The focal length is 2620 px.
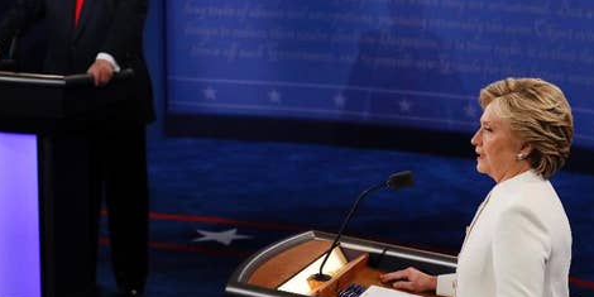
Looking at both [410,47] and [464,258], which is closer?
[464,258]

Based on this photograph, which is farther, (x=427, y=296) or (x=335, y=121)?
(x=335, y=121)

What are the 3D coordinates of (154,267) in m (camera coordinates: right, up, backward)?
(-0.66, -0.55, -12.17)

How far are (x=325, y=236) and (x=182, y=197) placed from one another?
7.69m

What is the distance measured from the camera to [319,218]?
14.1 metres

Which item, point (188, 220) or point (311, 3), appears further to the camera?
point (311, 3)

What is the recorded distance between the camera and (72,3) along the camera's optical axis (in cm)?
1021

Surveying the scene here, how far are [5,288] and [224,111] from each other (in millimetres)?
8402

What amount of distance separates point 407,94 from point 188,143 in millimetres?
1647

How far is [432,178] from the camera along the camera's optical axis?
632 inches

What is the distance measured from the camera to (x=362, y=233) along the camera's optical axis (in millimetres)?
13445

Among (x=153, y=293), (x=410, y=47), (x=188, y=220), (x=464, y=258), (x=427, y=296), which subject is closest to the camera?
(x=464, y=258)

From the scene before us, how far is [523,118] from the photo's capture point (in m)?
5.35

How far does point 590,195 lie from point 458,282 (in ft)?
32.0

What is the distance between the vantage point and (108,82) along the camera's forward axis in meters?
9.62

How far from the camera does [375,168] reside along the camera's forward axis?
16588 mm

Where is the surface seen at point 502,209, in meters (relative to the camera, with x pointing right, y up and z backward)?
(0.42, -0.12, -5.37)

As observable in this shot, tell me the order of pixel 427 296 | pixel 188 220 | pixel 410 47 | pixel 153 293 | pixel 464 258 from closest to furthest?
pixel 464 258, pixel 427 296, pixel 153 293, pixel 188 220, pixel 410 47

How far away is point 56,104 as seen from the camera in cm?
919

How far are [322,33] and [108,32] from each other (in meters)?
7.63

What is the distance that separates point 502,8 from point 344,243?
9.66 m

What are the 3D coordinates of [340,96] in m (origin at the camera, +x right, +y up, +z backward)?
(0.30, 0.35, -17.79)

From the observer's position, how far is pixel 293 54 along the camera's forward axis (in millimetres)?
17906
